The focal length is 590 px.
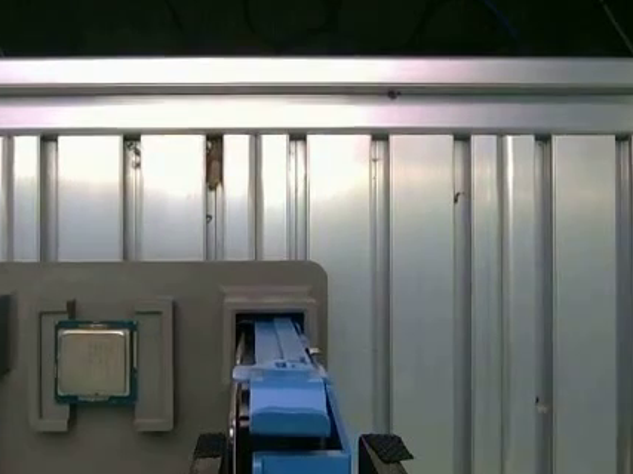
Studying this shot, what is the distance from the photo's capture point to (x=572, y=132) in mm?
298

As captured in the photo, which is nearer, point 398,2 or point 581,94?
point 581,94

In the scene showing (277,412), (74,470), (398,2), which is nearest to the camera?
(277,412)

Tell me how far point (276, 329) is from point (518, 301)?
5.41 inches

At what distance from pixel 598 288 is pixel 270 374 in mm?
223

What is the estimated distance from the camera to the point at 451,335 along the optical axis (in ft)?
0.96

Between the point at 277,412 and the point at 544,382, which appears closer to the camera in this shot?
the point at 277,412

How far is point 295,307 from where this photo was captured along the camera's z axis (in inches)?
9.44

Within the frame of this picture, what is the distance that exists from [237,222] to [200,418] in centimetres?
9.3

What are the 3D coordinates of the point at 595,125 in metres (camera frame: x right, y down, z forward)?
(0.135, -0.054, 0.298)

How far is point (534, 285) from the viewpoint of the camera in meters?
0.30

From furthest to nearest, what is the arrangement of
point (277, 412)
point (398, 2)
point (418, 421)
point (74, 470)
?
1. point (398, 2)
2. point (418, 421)
3. point (74, 470)
4. point (277, 412)

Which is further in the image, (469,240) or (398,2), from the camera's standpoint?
(398,2)

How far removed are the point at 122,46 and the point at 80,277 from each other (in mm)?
938

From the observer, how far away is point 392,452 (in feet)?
0.49

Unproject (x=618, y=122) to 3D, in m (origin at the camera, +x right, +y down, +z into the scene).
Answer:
(0.146, -0.056, 0.299)

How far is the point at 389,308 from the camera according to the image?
28.8cm

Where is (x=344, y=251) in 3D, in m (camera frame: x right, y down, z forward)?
(0.013, 0.007, 0.286)

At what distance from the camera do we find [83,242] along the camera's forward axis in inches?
10.68

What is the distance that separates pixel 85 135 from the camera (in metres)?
0.27

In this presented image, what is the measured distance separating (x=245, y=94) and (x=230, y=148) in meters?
0.03

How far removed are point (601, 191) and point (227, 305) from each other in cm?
19.2

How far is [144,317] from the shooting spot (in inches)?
10.20
